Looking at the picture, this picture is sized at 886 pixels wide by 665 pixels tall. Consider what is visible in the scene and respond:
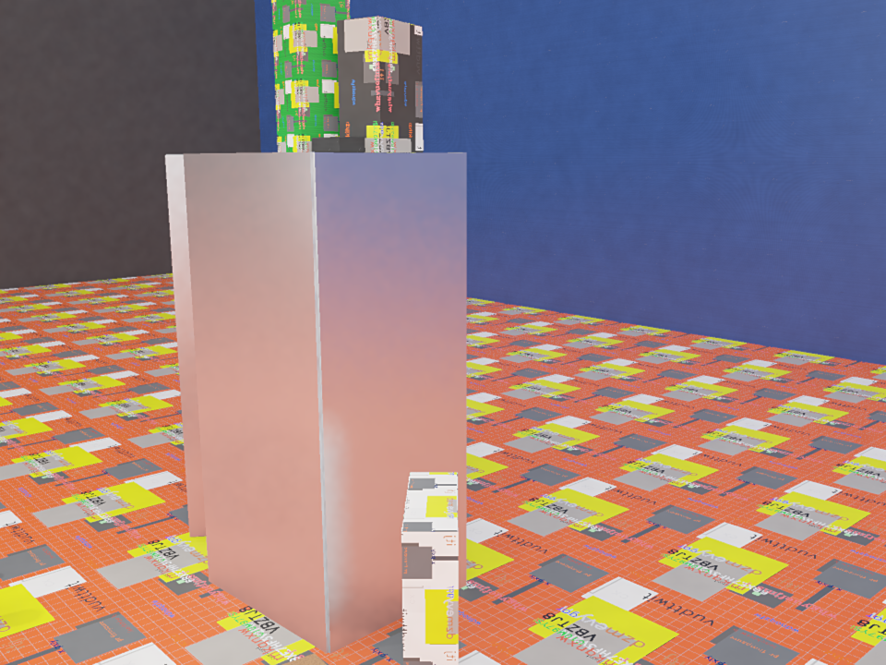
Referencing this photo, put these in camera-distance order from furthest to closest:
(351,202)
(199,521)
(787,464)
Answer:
(787,464)
(199,521)
(351,202)

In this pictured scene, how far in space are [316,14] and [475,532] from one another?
0.806 metres

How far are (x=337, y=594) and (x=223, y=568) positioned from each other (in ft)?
0.760

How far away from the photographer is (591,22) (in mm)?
3103

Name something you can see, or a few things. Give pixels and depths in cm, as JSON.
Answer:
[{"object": "block", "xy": [339, 144], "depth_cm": 101.2}]

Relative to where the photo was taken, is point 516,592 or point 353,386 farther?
point 516,592

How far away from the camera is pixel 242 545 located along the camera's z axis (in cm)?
116.4

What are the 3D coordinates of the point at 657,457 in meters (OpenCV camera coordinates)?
(0.425, 0.248, 1.747)

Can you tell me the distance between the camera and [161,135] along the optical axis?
4455 millimetres

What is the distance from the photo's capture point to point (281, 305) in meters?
1.023

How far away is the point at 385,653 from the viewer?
3.479ft

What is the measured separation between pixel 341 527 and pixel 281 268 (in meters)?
0.314

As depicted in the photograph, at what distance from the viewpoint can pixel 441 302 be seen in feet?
3.665

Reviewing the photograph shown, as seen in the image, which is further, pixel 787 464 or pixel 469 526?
pixel 787 464

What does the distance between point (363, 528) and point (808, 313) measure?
6.589ft

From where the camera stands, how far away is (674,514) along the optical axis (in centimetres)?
146.7

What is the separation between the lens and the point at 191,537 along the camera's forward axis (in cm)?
138.4

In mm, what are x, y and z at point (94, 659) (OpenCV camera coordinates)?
(-415, 389, 1049)
